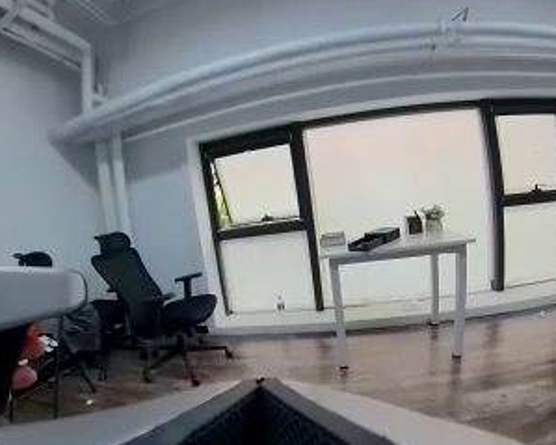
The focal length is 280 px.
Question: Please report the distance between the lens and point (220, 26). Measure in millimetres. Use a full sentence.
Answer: In camera coordinates, point (220, 26) has a depth of 2067 millimetres.

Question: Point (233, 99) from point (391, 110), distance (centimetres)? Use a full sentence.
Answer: In the real scene, point (233, 99) and point (391, 110) are separated by 133 centimetres, point to point.

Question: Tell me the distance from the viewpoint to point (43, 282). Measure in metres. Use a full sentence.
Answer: Point (43, 282) sits 0.11 metres from the camera.

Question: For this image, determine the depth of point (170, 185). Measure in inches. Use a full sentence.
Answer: From the lens, point (170, 185) is about 94 inches away.

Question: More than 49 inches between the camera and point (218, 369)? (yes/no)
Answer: Yes

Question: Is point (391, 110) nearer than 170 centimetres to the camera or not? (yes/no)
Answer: No

